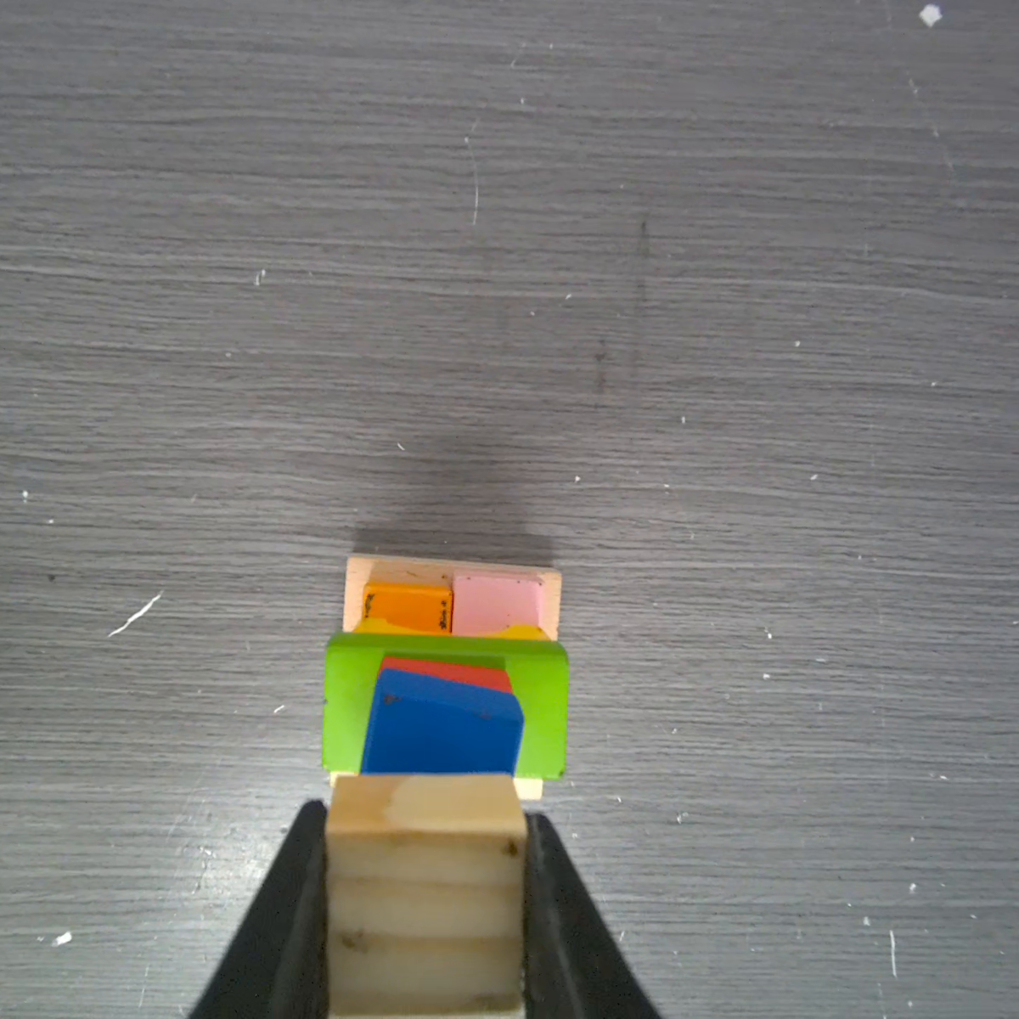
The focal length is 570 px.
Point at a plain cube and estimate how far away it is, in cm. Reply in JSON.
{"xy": [425, 881], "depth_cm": 8.4}
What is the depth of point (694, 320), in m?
0.212
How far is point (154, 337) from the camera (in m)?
0.207
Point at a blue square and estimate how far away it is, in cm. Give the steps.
Location: (445, 729)
Edge pixels: (369, 714), (523, 731)
Size in the image = sqrt((523 - 369)^2 + (731 - 714)^2) = 155 px
True size: about 3.0 cm
Depth = focal length * true size / size in the image = 570 * 3.0 / 155 = 11.0 cm
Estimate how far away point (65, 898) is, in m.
0.213
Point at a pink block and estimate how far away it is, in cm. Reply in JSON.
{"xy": [496, 601], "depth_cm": 18.3}
